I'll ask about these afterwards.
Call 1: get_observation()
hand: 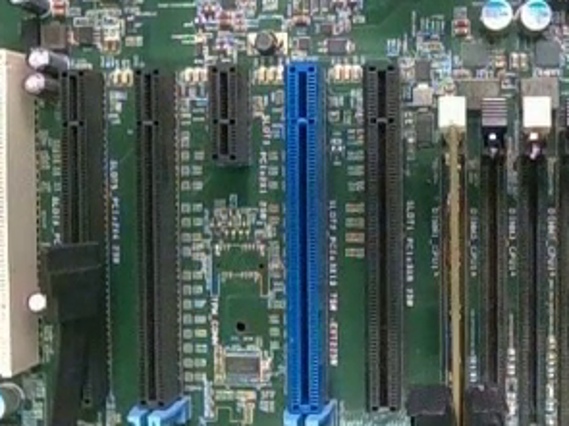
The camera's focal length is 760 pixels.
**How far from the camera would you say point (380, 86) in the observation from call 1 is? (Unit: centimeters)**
19.5 centimeters

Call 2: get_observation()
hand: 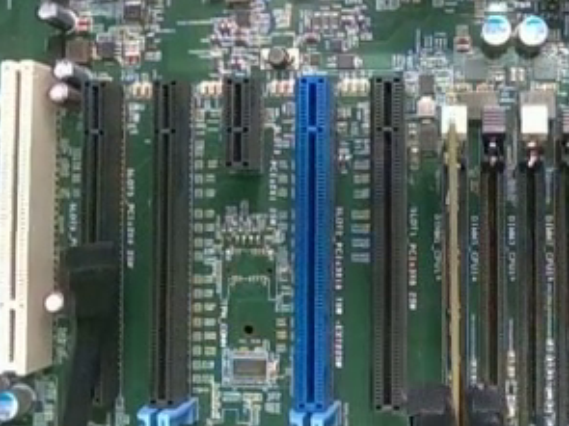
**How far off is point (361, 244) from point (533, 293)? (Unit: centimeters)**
4.9 centimeters

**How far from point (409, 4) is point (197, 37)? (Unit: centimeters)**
6.2 centimeters

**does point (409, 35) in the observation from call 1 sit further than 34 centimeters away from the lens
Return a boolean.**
false

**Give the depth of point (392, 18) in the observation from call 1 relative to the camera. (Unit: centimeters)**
20.0 centimeters

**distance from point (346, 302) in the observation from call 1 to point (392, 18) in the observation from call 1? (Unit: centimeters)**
7.7 centimeters

